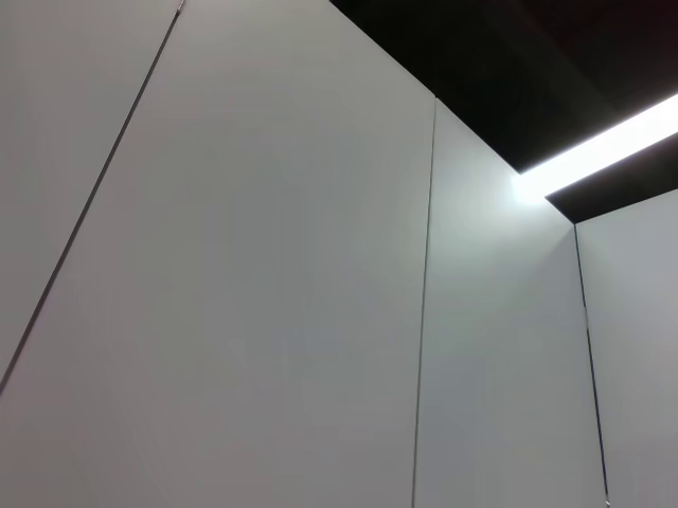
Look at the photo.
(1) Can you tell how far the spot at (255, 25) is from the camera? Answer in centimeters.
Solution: roughly 80.2 centimeters
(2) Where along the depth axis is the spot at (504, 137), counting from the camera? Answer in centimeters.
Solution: roughly 300.6 centimeters
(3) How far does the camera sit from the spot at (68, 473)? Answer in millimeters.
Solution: roughly 467 millimeters
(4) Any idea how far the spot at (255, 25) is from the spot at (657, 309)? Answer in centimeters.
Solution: roughly 73.6 centimeters
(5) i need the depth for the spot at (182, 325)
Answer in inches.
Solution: roughly 22.6 inches
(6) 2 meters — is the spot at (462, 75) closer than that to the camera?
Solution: no
